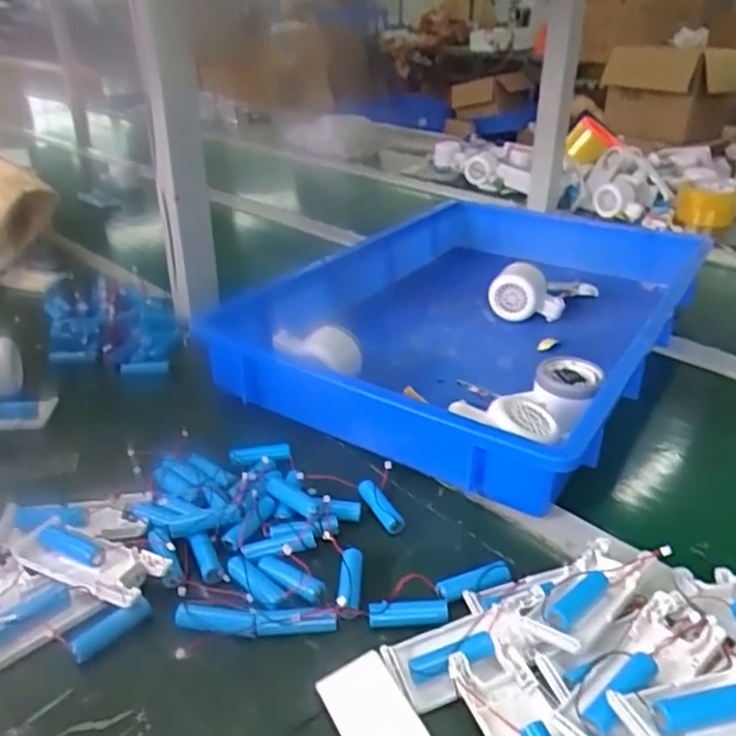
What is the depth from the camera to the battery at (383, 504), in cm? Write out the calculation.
Opposite edges: (360, 481), (399, 532)
Real size across the line of sight: about 4.8 cm
Size in pixels = sqrt((399 - 360)^2 + (532 - 481)^2) = 64 px
Focal length: about 670 px
Distance = focal length * real size / size in pixels = 670 * 4.8 / 64 = 50.2 cm
